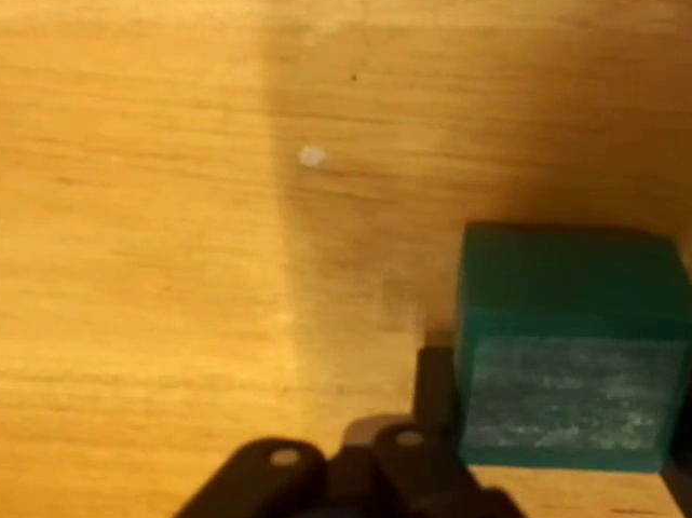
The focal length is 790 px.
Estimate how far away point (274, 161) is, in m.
0.153
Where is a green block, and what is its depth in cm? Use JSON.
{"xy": [581, 314], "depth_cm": 13.1}
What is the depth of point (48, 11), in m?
0.141
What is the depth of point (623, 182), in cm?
14.7
